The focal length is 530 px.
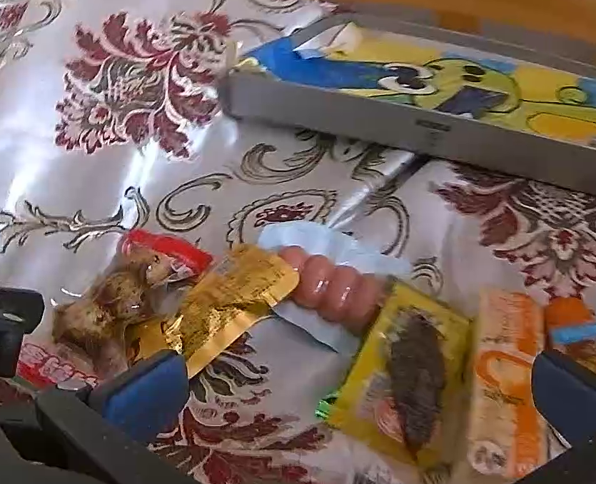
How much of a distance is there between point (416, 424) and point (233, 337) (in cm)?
10.4

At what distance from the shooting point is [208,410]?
0.791ft

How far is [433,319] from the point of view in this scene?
0.273 meters

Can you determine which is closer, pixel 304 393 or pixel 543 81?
pixel 304 393

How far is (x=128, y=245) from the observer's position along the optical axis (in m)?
0.321

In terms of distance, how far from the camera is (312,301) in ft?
0.946

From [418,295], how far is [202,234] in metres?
0.142

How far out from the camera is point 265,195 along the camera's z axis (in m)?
0.370

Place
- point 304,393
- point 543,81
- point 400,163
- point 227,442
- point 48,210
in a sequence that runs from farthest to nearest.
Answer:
point 543,81 > point 400,163 > point 48,210 > point 304,393 > point 227,442

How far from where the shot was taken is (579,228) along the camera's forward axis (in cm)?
30.5

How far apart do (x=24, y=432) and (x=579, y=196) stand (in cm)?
34.7

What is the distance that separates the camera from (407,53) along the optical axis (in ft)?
1.808

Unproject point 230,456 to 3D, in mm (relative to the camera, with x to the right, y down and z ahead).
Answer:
(-28, 84, 198)

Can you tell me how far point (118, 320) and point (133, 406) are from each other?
0.615 feet

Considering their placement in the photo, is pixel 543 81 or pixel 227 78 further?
pixel 543 81

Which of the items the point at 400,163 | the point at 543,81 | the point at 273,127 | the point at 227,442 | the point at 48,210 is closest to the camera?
the point at 227,442

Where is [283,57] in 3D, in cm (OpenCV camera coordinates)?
(-1.6, -17.0, 47.3)

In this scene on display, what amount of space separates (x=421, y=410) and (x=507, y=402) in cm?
3.7

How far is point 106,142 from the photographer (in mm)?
378

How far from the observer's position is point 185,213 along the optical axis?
0.358 metres

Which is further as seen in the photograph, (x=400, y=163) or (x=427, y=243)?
(x=400, y=163)

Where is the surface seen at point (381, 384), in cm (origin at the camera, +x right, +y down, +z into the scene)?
(3.6, 6.4, 23.1)

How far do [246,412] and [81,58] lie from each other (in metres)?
0.321
